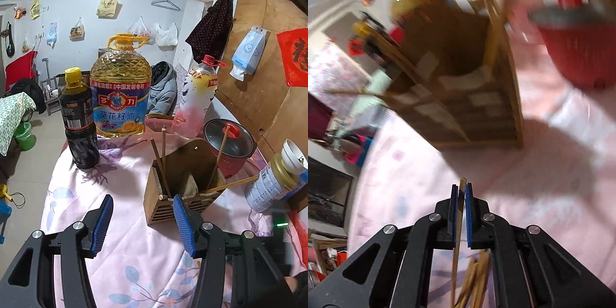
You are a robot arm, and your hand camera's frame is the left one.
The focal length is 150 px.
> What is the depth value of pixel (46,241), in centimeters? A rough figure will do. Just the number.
6
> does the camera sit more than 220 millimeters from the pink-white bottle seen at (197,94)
Yes
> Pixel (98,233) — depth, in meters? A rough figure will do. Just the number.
0.07
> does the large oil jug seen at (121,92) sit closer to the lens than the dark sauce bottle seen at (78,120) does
No
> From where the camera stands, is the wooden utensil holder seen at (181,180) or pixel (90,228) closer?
pixel (90,228)
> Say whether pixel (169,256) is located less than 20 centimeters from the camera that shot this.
No
